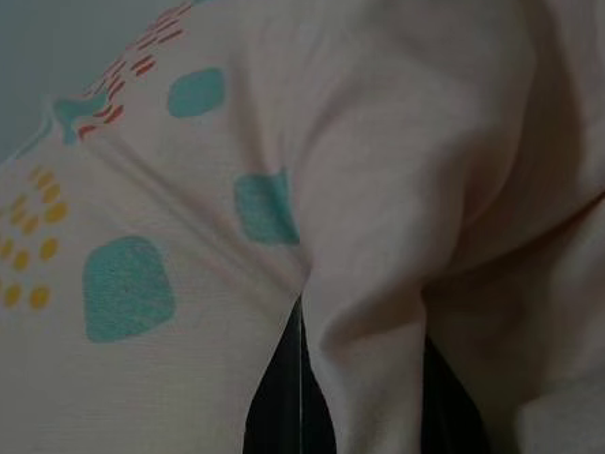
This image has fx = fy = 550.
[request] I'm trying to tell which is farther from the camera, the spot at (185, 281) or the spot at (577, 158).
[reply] Probably the spot at (185, 281).
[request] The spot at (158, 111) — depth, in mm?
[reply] Maybe 149 millimeters.
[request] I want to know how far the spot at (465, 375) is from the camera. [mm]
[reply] Around 93 millimeters.
